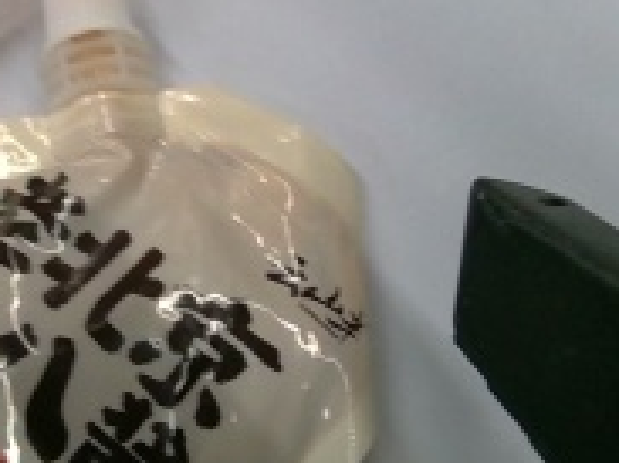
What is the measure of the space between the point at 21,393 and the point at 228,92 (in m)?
0.07

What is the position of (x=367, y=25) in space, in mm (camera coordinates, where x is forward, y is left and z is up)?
(148, -11, 41)

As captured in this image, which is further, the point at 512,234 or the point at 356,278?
the point at 356,278

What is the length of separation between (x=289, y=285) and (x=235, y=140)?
0.096 ft

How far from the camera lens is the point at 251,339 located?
4.38 inches

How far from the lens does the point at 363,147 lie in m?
0.14

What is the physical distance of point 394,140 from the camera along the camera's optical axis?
0.454ft

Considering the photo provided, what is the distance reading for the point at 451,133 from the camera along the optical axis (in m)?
0.14

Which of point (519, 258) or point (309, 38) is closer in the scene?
point (519, 258)

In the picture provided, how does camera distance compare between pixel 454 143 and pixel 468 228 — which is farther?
pixel 454 143

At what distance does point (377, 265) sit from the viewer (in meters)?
0.13

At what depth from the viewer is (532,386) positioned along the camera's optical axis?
0.285ft

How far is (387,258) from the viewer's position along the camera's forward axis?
0.13 meters

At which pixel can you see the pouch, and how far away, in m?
[147, 363], 0.108 m

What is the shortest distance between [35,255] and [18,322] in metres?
0.01

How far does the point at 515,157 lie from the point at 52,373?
8.6 centimetres

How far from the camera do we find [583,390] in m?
0.08

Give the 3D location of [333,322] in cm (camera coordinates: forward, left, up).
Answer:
(11.5, -0.3, -1.4)
